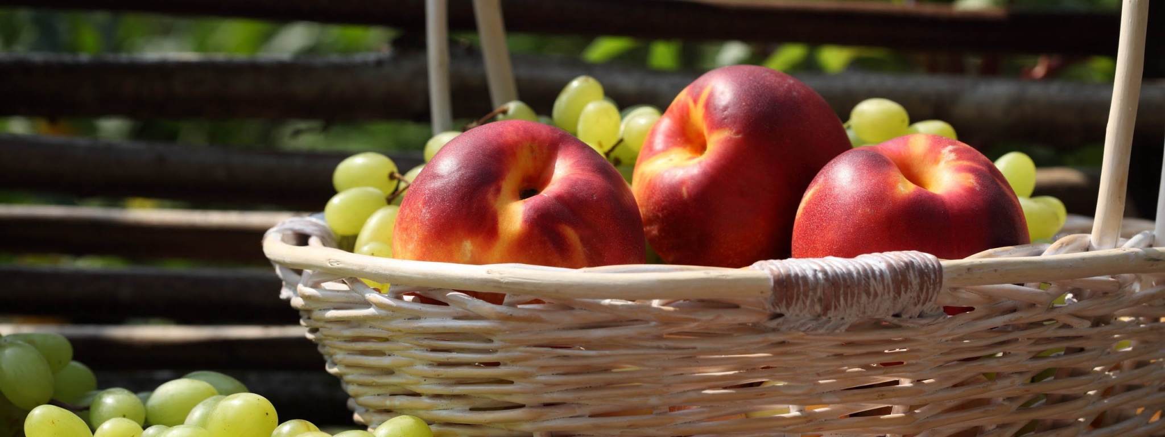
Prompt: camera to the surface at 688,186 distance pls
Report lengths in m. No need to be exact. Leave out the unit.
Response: 0.35

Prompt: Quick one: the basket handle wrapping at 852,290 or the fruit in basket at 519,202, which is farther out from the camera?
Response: fruit in basket

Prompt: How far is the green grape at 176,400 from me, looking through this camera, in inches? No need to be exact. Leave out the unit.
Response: 14

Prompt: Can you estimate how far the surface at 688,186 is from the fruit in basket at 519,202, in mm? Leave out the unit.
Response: 61

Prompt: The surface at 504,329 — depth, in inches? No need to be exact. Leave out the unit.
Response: 11

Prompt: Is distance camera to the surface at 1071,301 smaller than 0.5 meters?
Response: yep

